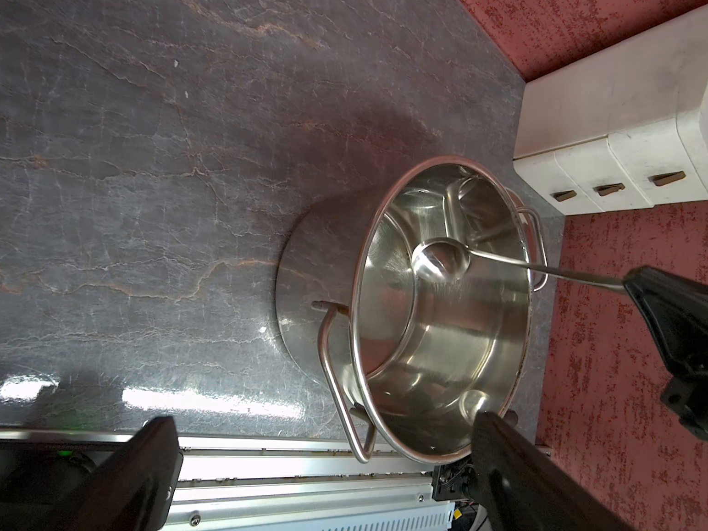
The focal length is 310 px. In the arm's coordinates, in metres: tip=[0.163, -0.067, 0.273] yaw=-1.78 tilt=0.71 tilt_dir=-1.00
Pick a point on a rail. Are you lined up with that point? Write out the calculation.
Rail: pixel (293, 459)
Going straight down, the gripper lands at: (192, 306)
Gap right in the picture ≈ 0.116 m
Gap up in the picture ≈ -0.187 m
Picture right, in the arm's axes = (cos(yaw), sin(yaw)) = (cos(-1.78), sin(-1.78)) = (-0.208, -0.978)
Picture up, in the arm's axes = (-sin(yaw), cos(yaw)) = (0.978, -0.208)
Move = gap right × picture right + gap up × picture up = 0.116 × (-0.208, -0.978) + (-0.187) × (0.978, -0.208) = (-0.207, -0.075) m
Goal = tip + move = (0.163, -0.067) + (-0.207, -0.075) = (-0.044, -0.142) m
Distance to move = √((-0.207)² + (-0.075)²) = 0.220 m
Lined up (within 0.02 m)? 0.220 ≥ 0.02, so no
